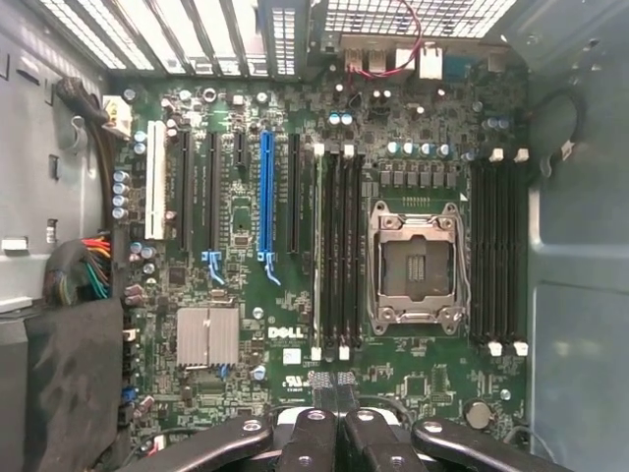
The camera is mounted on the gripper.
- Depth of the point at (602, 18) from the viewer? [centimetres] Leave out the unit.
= 20.2
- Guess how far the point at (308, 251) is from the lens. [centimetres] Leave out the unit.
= 30.0
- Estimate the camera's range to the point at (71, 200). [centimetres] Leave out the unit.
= 25.2
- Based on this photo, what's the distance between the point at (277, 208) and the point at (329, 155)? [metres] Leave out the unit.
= 0.056
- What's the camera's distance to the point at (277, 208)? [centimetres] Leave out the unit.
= 29.9
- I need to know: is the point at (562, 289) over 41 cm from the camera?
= nope
